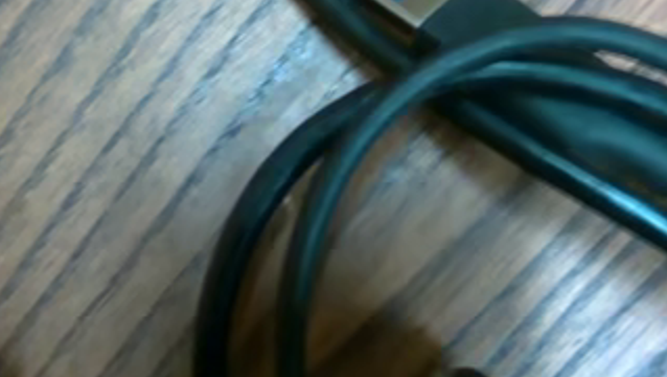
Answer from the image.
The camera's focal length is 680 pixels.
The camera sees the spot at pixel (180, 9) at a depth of 10.6 centimetres.
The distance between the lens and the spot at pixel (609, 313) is 10.6 centimetres.
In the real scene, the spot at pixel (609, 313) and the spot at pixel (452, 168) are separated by 3.0 centimetres, point to point.
